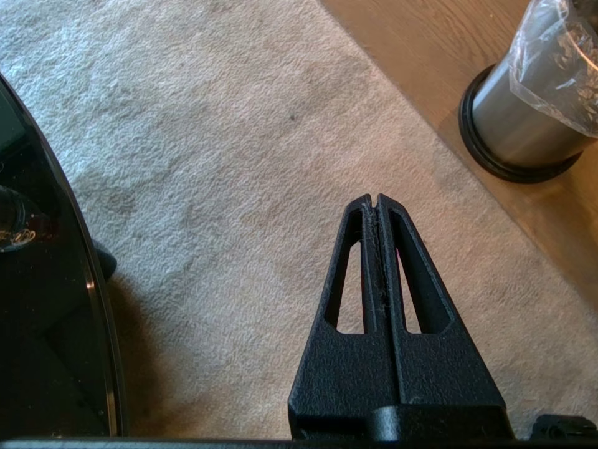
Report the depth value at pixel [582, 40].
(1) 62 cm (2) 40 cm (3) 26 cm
2
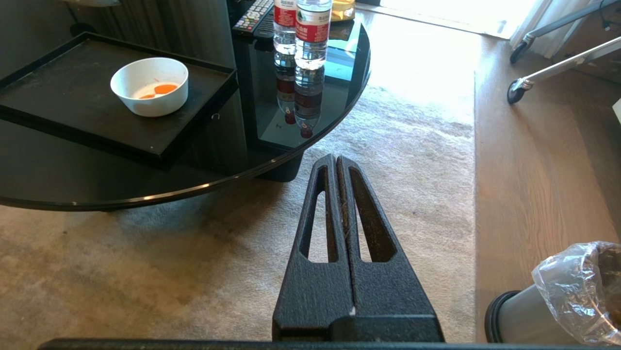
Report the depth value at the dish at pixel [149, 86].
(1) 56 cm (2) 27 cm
1
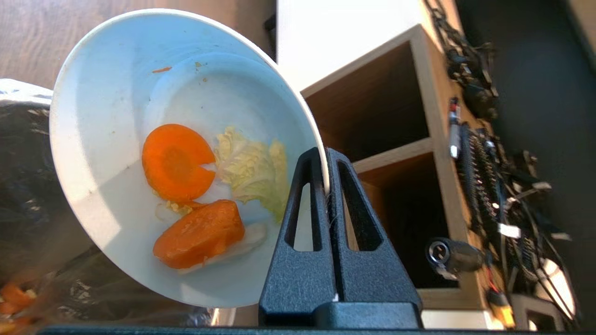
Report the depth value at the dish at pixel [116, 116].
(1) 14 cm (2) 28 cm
1
